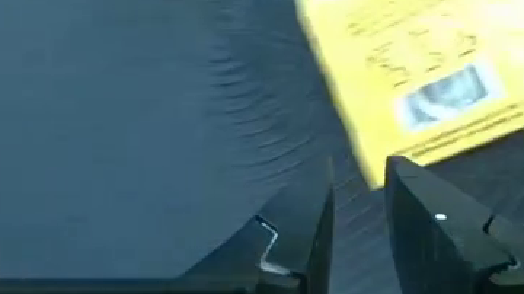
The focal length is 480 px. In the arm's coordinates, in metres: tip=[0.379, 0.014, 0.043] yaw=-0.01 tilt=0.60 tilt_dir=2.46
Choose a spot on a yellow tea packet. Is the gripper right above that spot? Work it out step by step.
Yellow tea packet: at (440, 89)
Spot straight below the gripper: (425, 161)
Error right in the picture ≈ 0.005 m
Error up in the picture ≈ 0.023 m
Picture right, in the arm's axes = (cos(yaw), sin(yaw)) = (cos(-0.01), sin(-0.01)) = (1.000, -0.010)
Picture up, in the arm's axes = (-sin(yaw), cos(yaw)) = (0.010, 1.000)
Move = error right × picture right + error up × picture up = 0.005 × (1.000, -0.010) + 0.023 × (0.010, 1.000) = (0.005, 0.023) m
Target = tip + move = (0.379, 0.014) + (0.005, 0.023) = (0.384, 0.037) m
Length of the move = √(0.005² + 0.023²) = 0.024 m
Lined up (within 0.02 m)? 0.024 ≥ 0.02, so no
